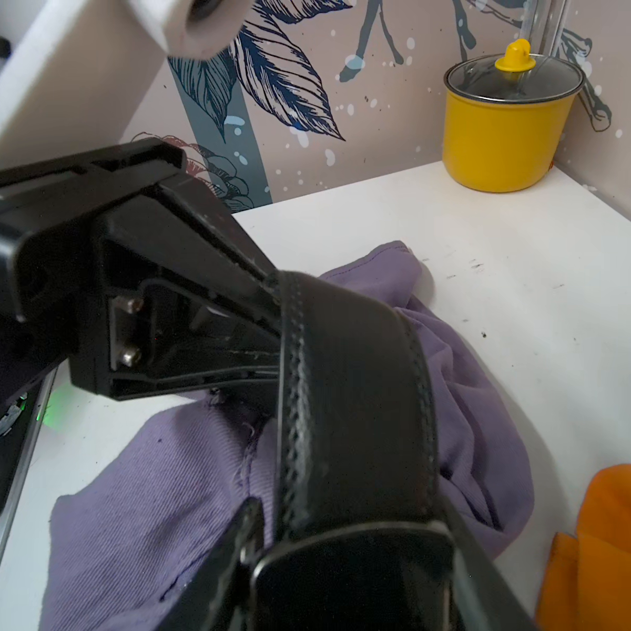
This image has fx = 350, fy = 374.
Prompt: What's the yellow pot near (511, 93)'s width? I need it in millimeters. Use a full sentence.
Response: The real-world width of the yellow pot near (511, 93) is close to 157 millimeters.

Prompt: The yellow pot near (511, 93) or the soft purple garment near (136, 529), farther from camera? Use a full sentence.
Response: Of the yellow pot near (511, 93) and the soft purple garment near (136, 529), the one with the larger depth is the yellow pot.

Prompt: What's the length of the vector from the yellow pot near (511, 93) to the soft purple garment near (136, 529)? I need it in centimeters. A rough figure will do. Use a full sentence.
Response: A straight line from the yellow pot near (511, 93) to the soft purple garment near (136, 529) would be 53 centimeters long.

